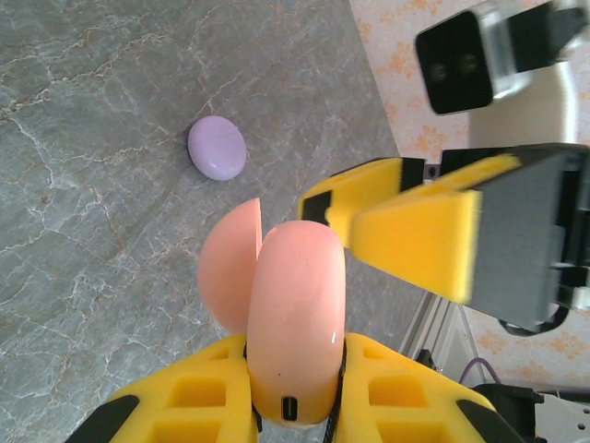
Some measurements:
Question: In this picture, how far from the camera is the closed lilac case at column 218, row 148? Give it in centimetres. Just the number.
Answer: 26.7

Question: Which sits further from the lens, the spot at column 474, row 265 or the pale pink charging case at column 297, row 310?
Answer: spot at column 474, row 265

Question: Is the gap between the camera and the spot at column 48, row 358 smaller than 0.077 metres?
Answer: No.

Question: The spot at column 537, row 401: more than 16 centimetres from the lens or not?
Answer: Yes.

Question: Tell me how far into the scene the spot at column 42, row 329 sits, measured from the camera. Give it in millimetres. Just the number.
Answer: 184

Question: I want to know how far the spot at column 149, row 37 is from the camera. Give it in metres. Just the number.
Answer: 0.261

